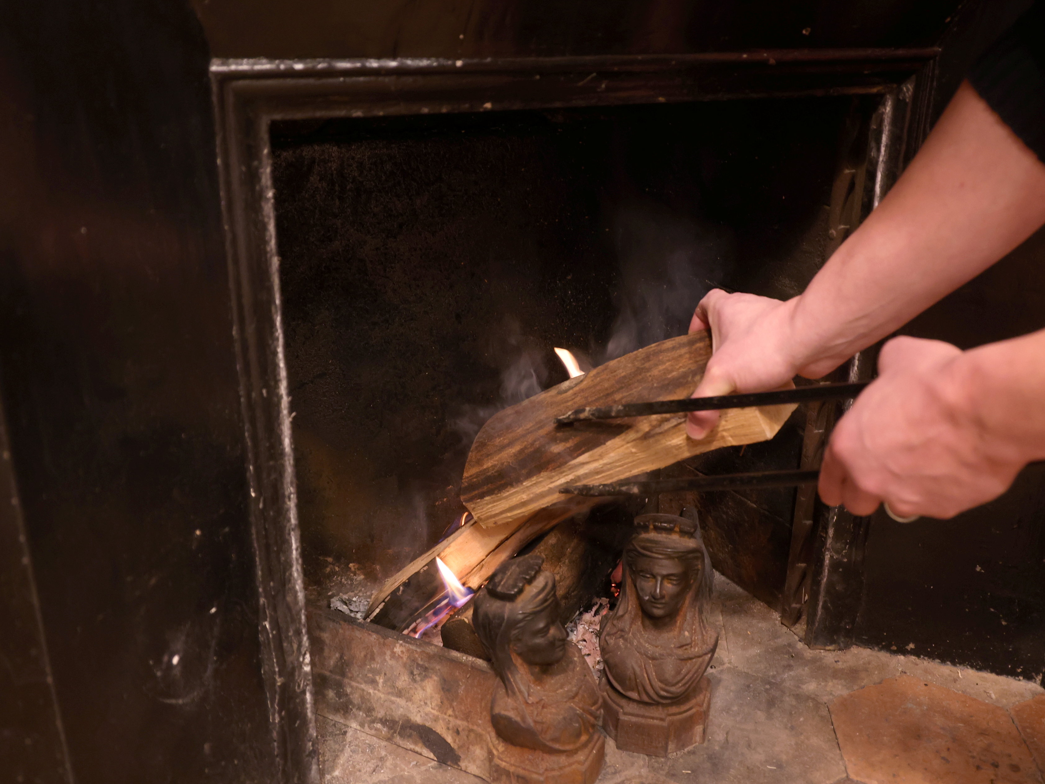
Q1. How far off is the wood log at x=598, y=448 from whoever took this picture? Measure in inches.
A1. 32.5 in

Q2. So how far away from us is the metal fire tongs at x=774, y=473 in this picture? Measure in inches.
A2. 26.3 in

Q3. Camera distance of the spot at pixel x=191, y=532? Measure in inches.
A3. 28.0 in

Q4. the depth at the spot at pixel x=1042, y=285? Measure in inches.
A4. 37.3 in

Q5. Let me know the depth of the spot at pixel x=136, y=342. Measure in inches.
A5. 25.4 in

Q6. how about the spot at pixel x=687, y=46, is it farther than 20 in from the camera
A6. yes

